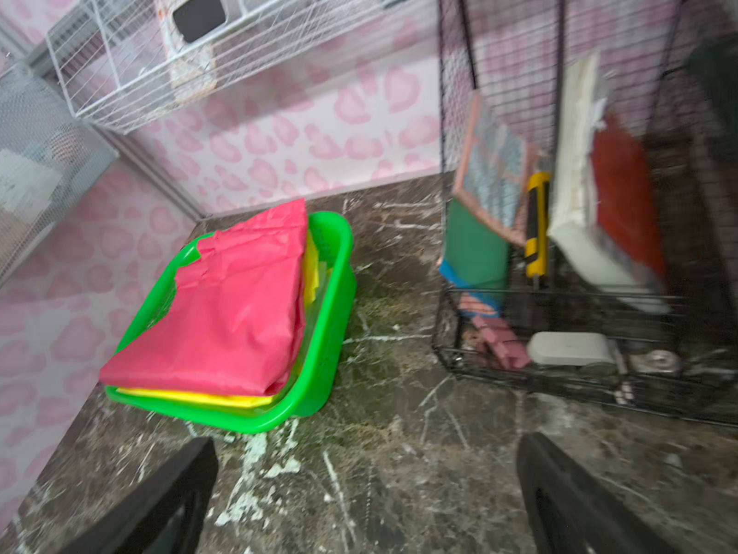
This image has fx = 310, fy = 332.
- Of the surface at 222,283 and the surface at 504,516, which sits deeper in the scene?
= surface at 222,283
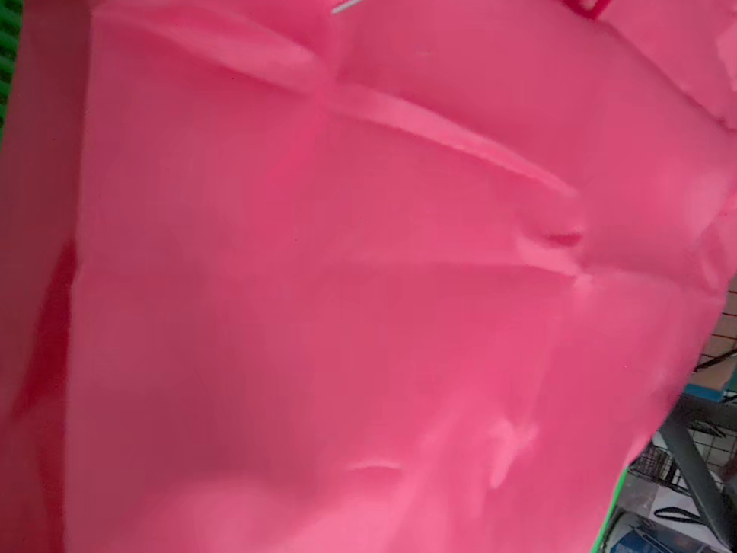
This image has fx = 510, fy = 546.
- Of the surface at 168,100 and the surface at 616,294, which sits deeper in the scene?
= surface at 616,294
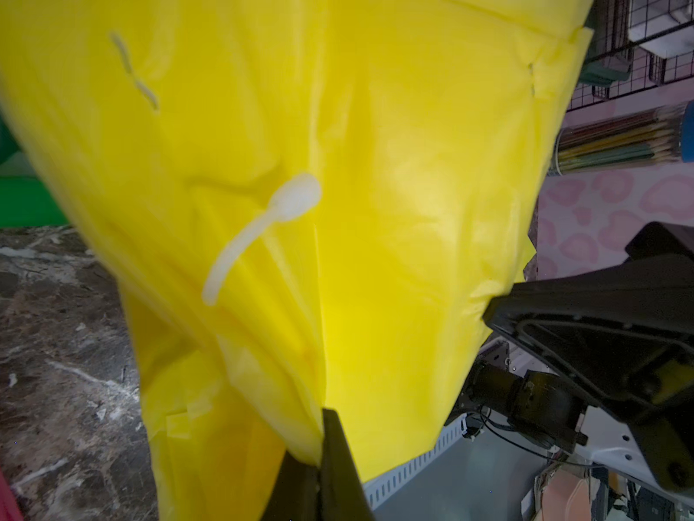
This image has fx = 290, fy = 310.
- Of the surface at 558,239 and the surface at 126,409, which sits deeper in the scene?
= surface at 558,239
